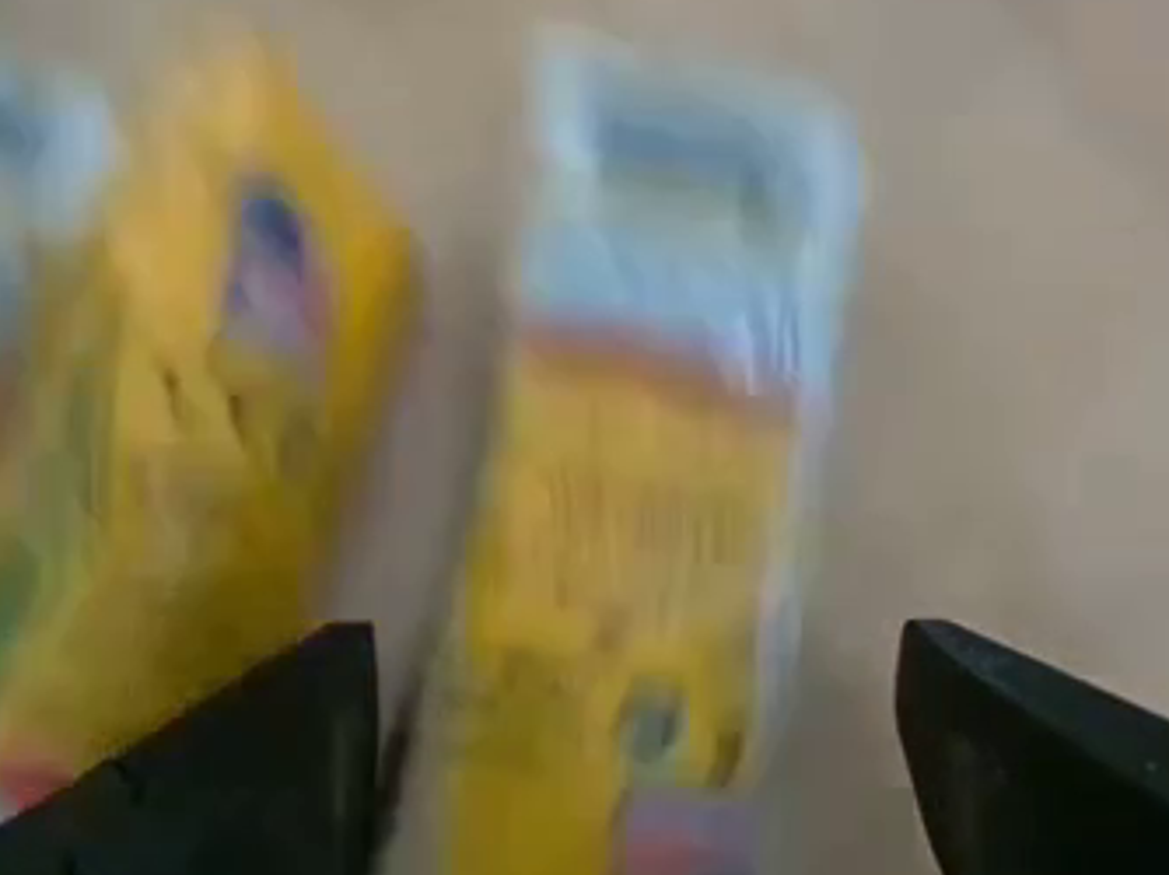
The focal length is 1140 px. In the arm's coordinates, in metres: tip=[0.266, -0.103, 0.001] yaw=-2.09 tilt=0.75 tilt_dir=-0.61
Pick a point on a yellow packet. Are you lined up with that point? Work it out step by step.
Yellow packet: at (127, 568)
Where the gripper would land if lowered vertically: (638, 667)
Error right in the image ≈ -0.045 m
Error up in the image ≈ 0.003 m
Image right, in the arm's axes = (cos(yaw), sin(yaw)) = (cos(-2.09), sin(-2.09)) = (-0.496, -0.868)
Image up, in the arm's axes = (-sin(yaw), cos(yaw)) = (0.868, -0.496)
Move = error right × image right + error up × image up = -0.045 × (-0.496, -0.868) + 0.003 × (0.868, -0.496) = (0.025, 0.038) m
New position = tip + move = (0.266, -0.103) + (0.025, 0.038) = (0.291, -0.065) m
Distance to move = √(0.025² + 0.038²) = 0.045 m
Lined up (within 0.02 m)? 0.045 ≥ 0.02, so no
